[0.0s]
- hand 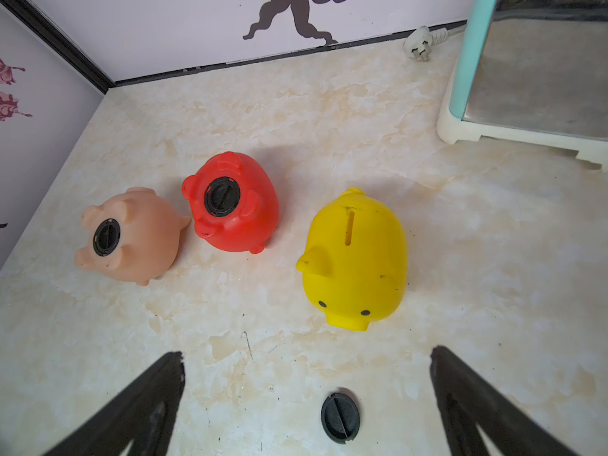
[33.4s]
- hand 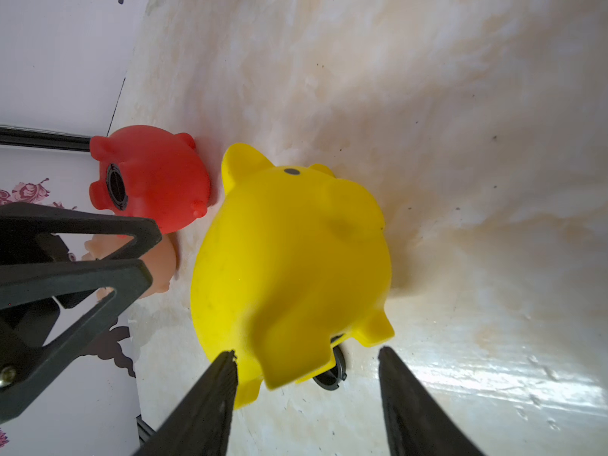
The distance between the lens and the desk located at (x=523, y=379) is 4.8 in.
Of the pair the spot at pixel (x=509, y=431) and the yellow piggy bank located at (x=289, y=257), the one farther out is the spot at pixel (x=509, y=431).
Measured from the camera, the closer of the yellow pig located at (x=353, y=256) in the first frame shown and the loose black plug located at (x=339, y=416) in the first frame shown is the yellow pig.
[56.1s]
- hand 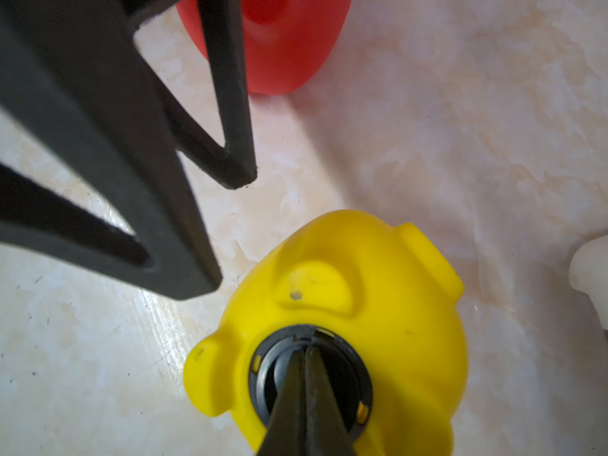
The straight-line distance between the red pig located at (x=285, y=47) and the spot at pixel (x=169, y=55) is 5.2 in.
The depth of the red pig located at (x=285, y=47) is 5.3 in.
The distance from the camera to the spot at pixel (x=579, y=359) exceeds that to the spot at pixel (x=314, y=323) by 3.8 in.
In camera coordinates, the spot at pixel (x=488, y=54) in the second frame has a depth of 4.7 in.
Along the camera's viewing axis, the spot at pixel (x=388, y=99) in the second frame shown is 6.1 in out.
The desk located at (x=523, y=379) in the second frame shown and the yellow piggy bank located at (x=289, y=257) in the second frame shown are 4.9 in apart.
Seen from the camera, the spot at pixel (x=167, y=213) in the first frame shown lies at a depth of 14.0 in.
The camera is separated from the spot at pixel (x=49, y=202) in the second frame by 26.6 in.
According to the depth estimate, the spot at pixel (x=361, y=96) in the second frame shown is 6.5 in from the camera.
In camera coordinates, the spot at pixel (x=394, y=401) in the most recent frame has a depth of 3.6 in.
